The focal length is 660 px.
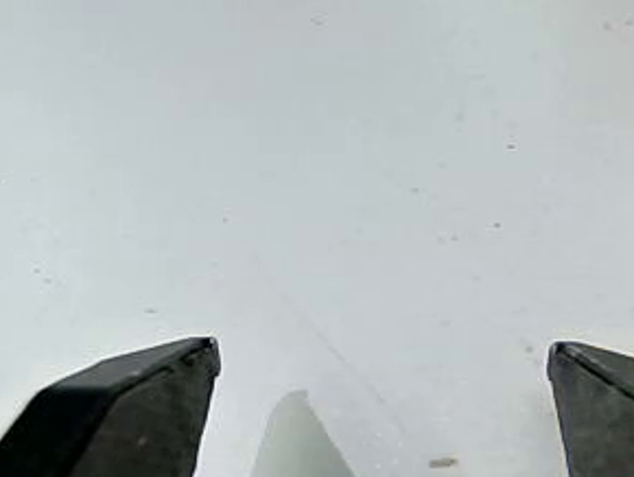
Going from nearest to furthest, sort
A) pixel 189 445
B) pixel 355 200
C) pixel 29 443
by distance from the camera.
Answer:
pixel 29 443 < pixel 189 445 < pixel 355 200

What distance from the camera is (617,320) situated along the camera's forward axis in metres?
0.110

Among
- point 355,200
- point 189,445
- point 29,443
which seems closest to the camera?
point 29,443

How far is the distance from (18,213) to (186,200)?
1.67 inches

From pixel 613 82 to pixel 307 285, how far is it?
80 millimetres

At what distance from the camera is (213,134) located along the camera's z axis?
0.167m

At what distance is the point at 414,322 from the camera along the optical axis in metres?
0.121

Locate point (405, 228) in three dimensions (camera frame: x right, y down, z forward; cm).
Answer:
(1.8, -0.2, 13.4)

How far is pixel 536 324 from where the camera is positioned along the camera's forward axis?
0.113m

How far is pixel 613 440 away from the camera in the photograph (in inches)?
2.80

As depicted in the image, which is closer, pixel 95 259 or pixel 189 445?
pixel 189 445

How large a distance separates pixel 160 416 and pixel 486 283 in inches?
2.57

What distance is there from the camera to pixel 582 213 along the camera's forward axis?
12.5cm

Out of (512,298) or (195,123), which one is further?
(195,123)

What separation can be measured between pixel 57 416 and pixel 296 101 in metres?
0.110

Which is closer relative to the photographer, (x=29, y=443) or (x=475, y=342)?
(x=29, y=443)

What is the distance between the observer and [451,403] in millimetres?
109

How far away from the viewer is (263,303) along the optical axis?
133 millimetres

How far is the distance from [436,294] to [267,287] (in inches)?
1.36

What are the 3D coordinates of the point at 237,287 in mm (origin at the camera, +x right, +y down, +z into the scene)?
(-16, 10, 137)

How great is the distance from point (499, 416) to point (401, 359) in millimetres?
21

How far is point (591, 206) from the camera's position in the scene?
12.6cm

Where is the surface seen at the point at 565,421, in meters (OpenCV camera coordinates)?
(0.036, 0.026, 0.090)
